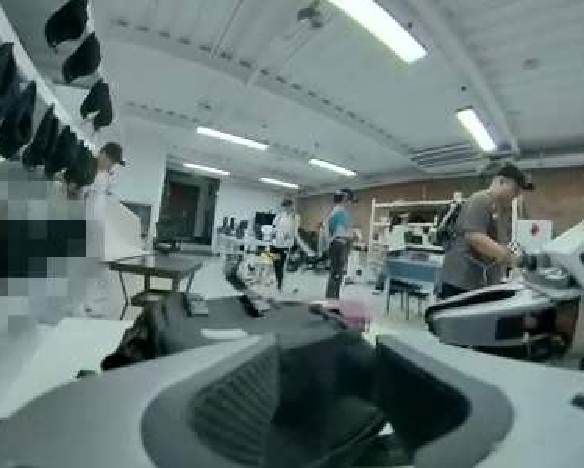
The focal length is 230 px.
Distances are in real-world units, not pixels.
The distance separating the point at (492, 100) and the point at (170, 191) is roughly 5.85 metres.
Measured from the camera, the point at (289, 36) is 1.60 metres away.
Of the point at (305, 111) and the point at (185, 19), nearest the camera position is the point at (185, 19).
